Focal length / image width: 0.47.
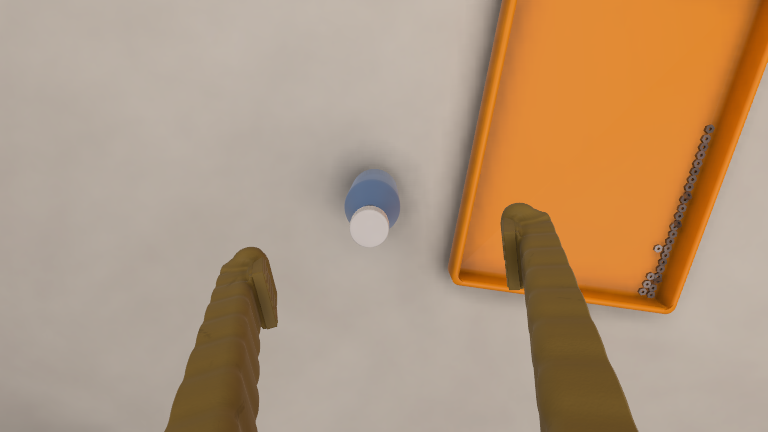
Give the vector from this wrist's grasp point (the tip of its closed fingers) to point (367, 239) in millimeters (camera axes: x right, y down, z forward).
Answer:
(-15, -5, 84)

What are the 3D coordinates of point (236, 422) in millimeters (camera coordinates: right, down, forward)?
(-38, 54, 97)

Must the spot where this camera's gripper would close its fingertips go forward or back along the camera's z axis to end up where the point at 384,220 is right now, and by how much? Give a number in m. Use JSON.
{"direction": "forward", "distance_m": 0.080}

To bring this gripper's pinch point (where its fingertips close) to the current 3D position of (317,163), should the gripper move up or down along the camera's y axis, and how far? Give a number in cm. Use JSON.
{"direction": "up", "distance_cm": 9.3}

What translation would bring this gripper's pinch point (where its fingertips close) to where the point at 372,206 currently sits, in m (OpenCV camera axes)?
(-0.011, -0.033, 0.090)

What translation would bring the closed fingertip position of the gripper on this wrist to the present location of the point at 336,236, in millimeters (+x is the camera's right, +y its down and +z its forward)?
(-66, 3, 272)

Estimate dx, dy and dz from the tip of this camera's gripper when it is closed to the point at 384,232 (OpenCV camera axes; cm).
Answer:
(-0.1, -1.1, 8.3)

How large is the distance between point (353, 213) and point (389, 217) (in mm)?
35

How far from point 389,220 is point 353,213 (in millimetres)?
36

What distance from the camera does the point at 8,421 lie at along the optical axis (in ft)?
1.897

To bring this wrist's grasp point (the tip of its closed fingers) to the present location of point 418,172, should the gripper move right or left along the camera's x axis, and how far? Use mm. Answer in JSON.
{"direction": "right", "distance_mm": 43}

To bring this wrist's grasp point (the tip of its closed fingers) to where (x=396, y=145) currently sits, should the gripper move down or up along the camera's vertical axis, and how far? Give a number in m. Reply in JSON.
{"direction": "up", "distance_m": 0.115}

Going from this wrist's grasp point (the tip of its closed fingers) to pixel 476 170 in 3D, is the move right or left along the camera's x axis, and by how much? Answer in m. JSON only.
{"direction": "right", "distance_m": 0.109}

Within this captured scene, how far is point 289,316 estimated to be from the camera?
1.750ft

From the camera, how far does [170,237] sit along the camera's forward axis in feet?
1.656

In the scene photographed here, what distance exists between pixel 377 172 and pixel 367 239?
0.483ft

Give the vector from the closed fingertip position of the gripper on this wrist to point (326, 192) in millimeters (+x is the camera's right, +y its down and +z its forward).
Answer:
(-77, -56, 257)

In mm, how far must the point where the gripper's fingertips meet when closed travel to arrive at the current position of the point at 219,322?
110

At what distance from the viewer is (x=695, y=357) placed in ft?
1.801

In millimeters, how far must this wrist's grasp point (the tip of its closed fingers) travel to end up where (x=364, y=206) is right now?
100
